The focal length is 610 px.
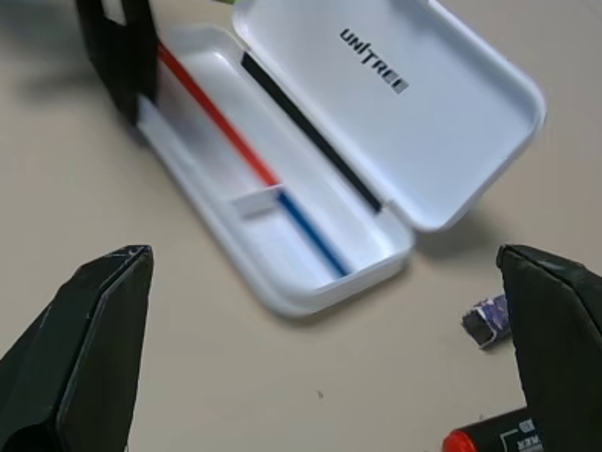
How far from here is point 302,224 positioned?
0.310 meters

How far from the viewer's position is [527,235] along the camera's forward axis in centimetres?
36.1

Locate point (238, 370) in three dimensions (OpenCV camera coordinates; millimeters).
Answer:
(-27, 61, 254)

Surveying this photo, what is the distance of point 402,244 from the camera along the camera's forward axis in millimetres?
311

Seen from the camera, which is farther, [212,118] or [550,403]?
[212,118]

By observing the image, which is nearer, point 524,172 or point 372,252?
point 372,252

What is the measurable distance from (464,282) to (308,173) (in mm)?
102

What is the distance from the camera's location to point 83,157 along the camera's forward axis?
308 mm

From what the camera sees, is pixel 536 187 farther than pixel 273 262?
Yes

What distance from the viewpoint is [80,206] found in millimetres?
288

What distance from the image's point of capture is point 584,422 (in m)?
0.090

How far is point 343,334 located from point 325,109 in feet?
0.425

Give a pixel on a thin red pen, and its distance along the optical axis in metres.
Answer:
(213, 111), 0.340 metres

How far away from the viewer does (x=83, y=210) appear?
28.7 centimetres

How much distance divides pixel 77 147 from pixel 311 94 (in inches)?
5.18

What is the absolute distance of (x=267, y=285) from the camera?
0.277 meters

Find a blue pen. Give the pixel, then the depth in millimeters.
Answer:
(316, 236), 307 millimeters

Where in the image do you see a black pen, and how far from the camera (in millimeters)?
(310,135), 346 millimeters

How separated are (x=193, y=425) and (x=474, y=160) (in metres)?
0.176

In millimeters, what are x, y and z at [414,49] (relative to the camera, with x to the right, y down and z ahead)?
(57, -88, 306)
